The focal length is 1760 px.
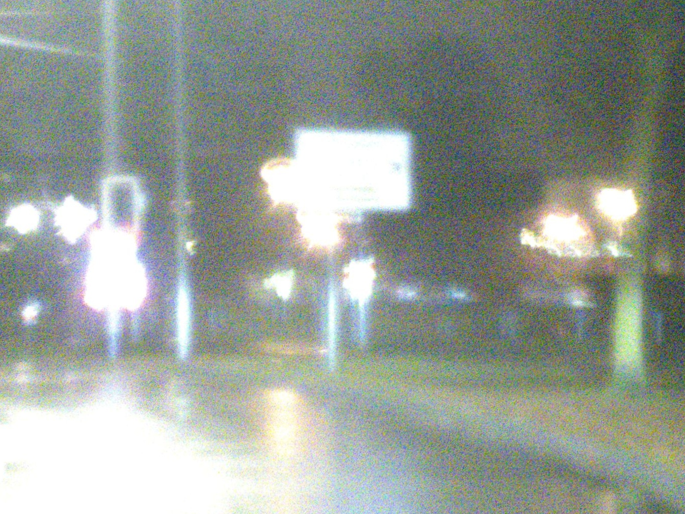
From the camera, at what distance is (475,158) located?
25.0 m

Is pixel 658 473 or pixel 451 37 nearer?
pixel 658 473

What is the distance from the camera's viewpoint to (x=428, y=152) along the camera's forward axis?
24811 mm

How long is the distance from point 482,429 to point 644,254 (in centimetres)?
344

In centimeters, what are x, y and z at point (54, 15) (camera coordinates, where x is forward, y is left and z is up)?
(4794, 788, 657)

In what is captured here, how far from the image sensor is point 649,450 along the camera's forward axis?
14.5m

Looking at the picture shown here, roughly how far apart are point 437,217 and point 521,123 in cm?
176

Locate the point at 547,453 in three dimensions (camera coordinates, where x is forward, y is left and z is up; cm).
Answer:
(1520, -177, -168)

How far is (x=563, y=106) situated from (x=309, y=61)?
11.9 ft

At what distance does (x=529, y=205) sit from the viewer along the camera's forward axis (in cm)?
2473

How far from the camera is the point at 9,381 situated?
30.4 m

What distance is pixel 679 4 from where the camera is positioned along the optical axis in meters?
19.8

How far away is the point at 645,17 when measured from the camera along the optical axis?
19880 millimetres

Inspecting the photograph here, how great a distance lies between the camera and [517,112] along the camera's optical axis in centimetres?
2478

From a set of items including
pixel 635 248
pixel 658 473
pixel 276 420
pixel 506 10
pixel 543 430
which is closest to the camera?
pixel 658 473

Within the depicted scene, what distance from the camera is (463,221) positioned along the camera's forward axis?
81.6ft

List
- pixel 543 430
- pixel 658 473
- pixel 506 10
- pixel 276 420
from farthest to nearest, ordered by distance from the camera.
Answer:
1. pixel 276 420
2. pixel 506 10
3. pixel 543 430
4. pixel 658 473

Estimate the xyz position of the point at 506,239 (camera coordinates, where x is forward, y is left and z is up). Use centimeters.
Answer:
(2458, -229, 24)

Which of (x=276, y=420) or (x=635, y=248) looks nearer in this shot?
(x=635, y=248)

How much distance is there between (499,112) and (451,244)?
6.49ft

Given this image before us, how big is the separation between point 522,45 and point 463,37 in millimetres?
3062

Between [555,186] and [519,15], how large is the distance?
3.95 meters

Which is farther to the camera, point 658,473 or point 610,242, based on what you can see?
point 610,242
